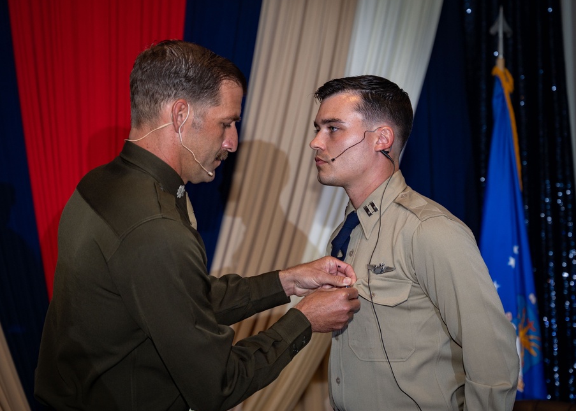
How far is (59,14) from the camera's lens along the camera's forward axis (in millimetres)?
2882

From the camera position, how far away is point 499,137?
3.41m

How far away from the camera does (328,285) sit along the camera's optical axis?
1.90 metres

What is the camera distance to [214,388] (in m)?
1.44

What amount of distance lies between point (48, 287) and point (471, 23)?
2.90 m

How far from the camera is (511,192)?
135 inches

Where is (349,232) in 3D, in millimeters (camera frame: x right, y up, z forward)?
(223, -100, 2022)

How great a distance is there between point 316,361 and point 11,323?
1626 millimetres

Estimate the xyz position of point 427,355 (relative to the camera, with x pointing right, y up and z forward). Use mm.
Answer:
(432, -464, 1722)

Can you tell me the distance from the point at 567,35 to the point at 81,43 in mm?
3008

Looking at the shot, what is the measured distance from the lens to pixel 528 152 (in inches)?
139

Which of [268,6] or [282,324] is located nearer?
[282,324]

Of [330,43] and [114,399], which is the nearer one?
[114,399]

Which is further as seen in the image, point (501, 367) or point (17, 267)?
point (17, 267)

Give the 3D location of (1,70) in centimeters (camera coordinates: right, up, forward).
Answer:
(-148, 70, 284)

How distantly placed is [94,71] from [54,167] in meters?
0.55

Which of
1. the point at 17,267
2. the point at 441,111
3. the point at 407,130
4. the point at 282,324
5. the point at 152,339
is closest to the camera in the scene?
the point at 152,339

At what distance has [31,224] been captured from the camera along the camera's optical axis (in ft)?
9.41

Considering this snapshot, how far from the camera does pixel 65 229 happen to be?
1.59m

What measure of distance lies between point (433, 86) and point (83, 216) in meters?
2.46

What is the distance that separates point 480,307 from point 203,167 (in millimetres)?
945

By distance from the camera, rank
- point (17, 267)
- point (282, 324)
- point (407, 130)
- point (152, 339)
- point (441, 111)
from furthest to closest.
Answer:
point (441, 111)
point (17, 267)
point (407, 130)
point (282, 324)
point (152, 339)

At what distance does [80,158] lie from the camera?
2912 mm
